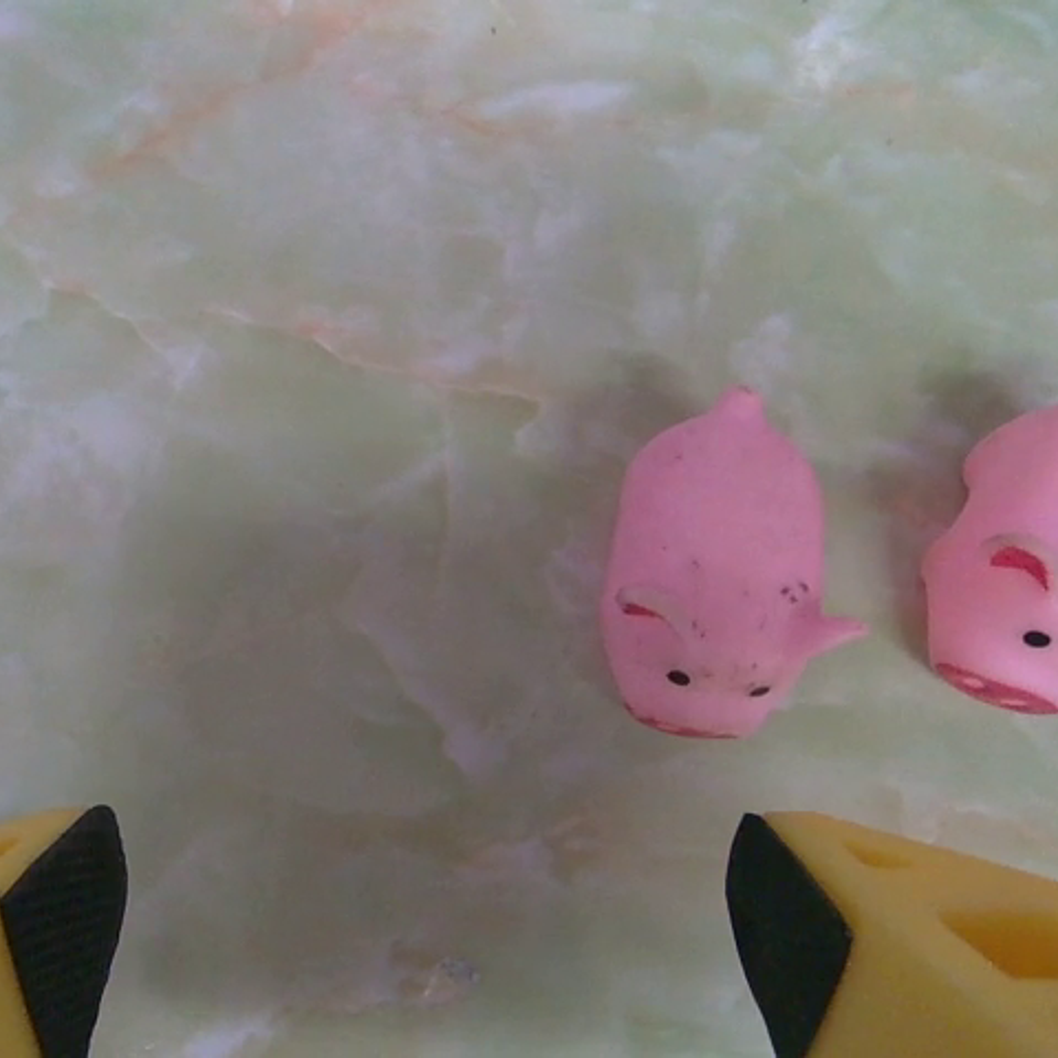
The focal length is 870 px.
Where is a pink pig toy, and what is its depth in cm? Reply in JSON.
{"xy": [715, 622], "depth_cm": 11.5}
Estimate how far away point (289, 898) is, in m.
0.13
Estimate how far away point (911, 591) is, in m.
0.14
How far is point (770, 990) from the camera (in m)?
0.09
